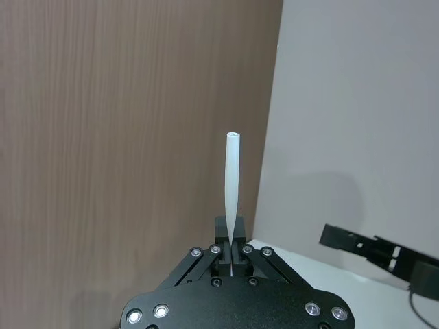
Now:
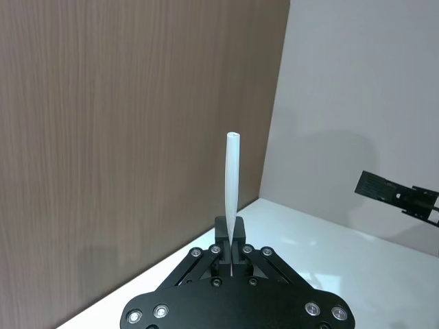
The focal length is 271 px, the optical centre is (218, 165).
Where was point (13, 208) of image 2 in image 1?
[12, 255]
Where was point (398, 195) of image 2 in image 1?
[359, 245]
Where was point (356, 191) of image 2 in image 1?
[320, 242]
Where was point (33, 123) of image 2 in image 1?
[38, 177]
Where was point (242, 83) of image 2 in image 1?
[232, 131]
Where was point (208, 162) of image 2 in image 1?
[200, 205]
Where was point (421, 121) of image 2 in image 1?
[401, 165]
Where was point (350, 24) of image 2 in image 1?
[330, 78]
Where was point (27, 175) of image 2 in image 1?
[28, 224]
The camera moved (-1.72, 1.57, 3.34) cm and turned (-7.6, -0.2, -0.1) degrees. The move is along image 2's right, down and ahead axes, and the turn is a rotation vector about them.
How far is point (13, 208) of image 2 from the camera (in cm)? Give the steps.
Match in image 1: (12, 255)
Lens distortion: small
With the camera's turn undone = (12, 255) rotated by (7.6, 0.2, 0.1) degrees = (20, 216)
Disparity in y = 216 - 208 = 8 px, too small to triangulate
Depth by eye ~ 27.5 cm
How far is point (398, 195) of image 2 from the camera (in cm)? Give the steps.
Match in image 1: (359, 245)
Lens distortion: small
With the camera's turn undone = (359, 245) rotated by (7.6, 0.2, 0.1) degrees = (356, 208)
Disparity in x = 356 - 398 = -42 px
Pixels from centre = 356 - 218 = 138 px
Depth = (focal length * move right - pixels from centre * move ahead) / disparity = (271 * (-1.72) - 138 * 3.34) / (-42) = (-466.12 - 460.92) / (-42) = -927.04 / (-42) = 22.1 cm
